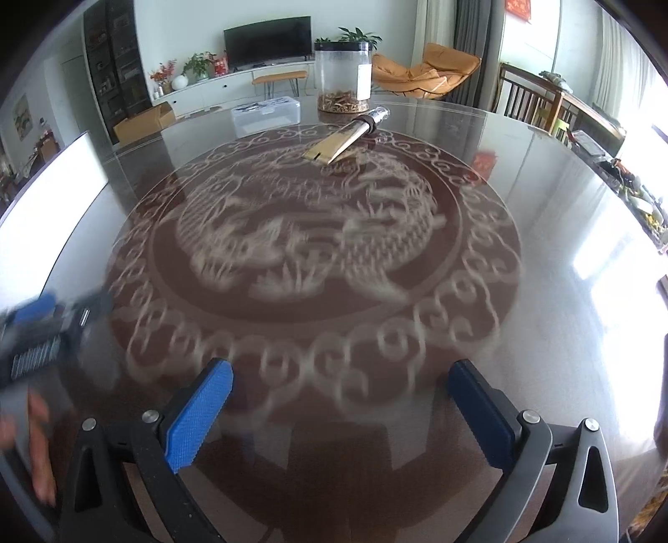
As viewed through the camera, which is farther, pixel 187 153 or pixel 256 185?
pixel 187 153

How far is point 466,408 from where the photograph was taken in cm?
8.6

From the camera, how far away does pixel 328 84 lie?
0.291m

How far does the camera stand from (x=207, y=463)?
0.085 metres

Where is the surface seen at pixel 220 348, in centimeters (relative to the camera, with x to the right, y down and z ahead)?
(-6.0, 3.1, 11.9)

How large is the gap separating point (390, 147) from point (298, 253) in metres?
0.177

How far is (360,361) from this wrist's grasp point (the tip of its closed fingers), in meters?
0.016

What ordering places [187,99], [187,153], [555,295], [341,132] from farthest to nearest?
[187,99]
[187,153]
[341,132]
[555,295]

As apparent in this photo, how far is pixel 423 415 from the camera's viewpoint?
0.100 m

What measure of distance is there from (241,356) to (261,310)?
27 millimetres

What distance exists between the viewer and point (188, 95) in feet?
5.922

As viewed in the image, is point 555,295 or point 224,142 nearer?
point 555,295

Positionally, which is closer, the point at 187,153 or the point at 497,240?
the point at 497,240

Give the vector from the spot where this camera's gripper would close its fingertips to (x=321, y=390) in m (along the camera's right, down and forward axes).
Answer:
(-0.009, 0.010, -0.021)

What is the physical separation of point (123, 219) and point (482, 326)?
32.0 cm

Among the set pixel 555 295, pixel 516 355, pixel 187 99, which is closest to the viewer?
pixel 516 355

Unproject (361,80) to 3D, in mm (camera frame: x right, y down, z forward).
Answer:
(34, -296, 282)

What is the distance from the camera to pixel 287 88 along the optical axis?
1929 millimetres

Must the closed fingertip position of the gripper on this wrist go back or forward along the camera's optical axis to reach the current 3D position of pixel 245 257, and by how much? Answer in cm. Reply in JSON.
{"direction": "forward", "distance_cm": 2.4}

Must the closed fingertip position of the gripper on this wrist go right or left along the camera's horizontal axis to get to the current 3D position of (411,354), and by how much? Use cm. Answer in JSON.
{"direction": "right", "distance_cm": 3.4}

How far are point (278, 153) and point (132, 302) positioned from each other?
19.6 cm

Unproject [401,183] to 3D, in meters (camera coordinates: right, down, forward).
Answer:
(0.053, -0.087, 0.200)

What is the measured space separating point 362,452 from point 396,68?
2287 mm

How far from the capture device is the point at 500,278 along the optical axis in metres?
0.143

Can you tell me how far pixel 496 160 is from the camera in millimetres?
248

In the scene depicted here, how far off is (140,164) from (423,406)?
44.9 cm

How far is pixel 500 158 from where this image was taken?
25.4 centimetres
